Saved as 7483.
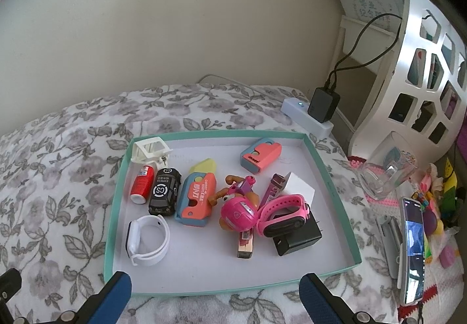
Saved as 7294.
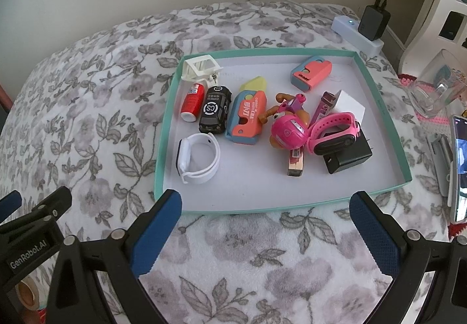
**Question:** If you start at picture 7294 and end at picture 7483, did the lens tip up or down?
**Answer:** Up.

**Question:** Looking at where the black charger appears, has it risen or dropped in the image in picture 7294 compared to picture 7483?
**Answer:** Risen.

